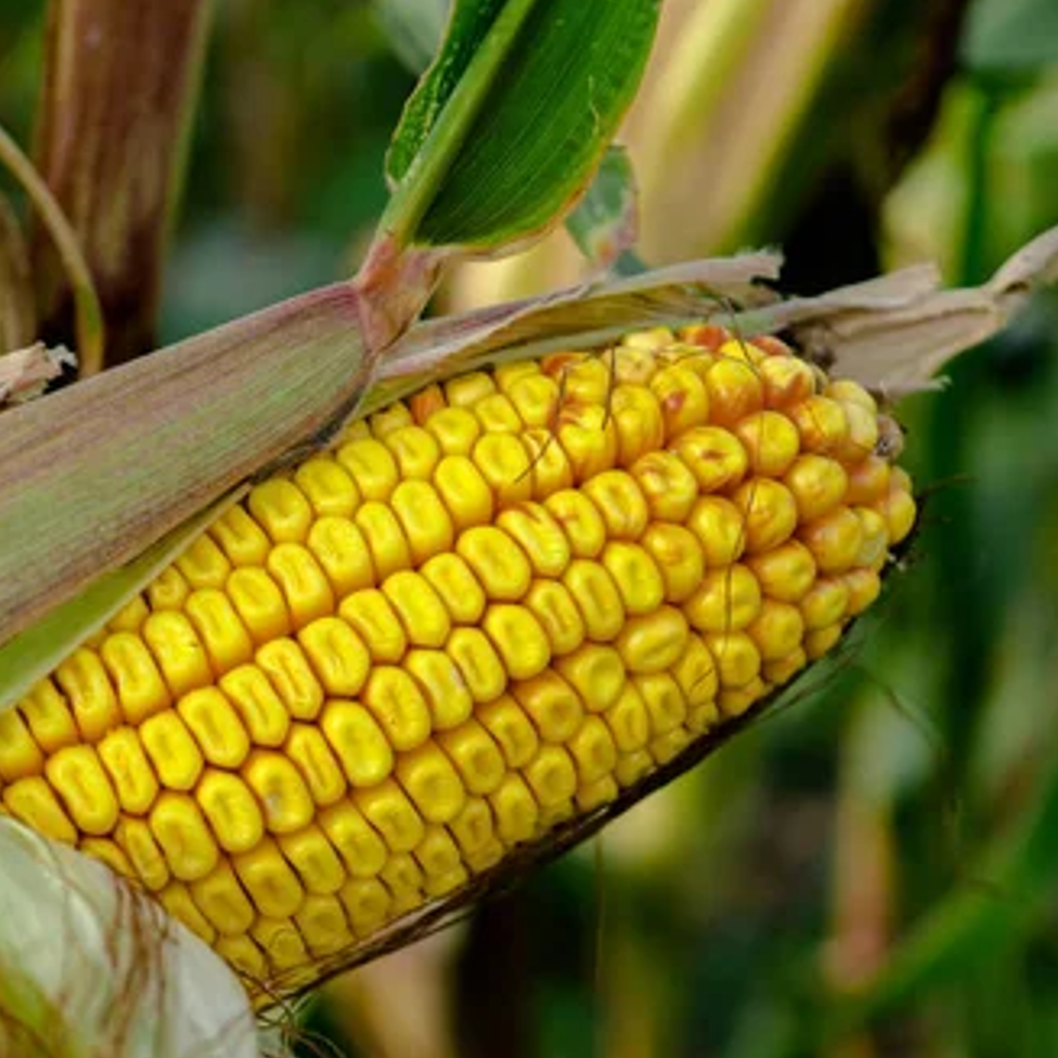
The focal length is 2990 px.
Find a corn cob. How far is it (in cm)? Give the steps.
Pixel: (454, 639)
Endpoints: (46, 833), (891, 425)
Apparent size = sqrt((891 - 46)^2 + (833 - 425)^2) = 938 px
Actual size: about 11.0 cm
Depth = focal length * actual size / apparent size = 2990 * 11.0 / 938 = 35.1 cm
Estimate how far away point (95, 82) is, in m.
0.386
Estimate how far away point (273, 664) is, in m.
0.347
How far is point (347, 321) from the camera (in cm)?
34.8
